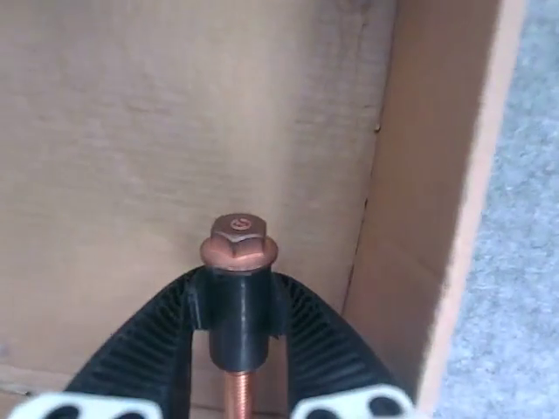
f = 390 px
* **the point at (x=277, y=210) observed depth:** 147 mm
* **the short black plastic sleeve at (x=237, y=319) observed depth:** 112 mm
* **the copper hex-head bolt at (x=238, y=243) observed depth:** 105 mm
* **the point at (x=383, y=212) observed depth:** 127 mm
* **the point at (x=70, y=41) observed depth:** 143 mm
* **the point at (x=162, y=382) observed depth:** 82 mm
